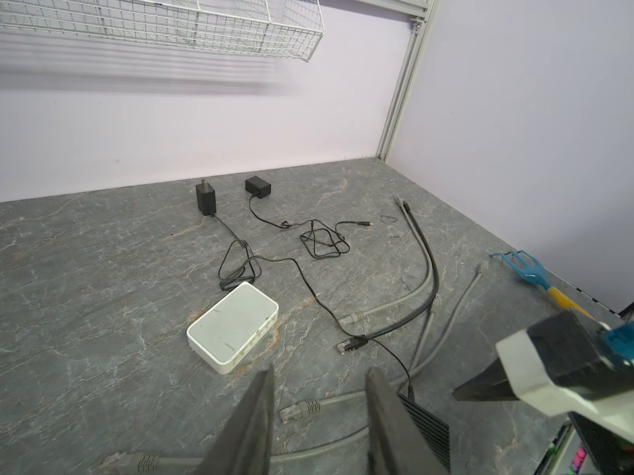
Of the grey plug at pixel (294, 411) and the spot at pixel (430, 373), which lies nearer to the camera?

The grey plug at pixel (294, 411).

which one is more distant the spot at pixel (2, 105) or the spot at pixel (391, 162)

The spot at pixel (391, 162).

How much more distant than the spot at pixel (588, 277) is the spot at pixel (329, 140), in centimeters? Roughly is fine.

22 cm.

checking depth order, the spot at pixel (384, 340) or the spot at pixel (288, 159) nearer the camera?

The spot at pixel (384, 340).

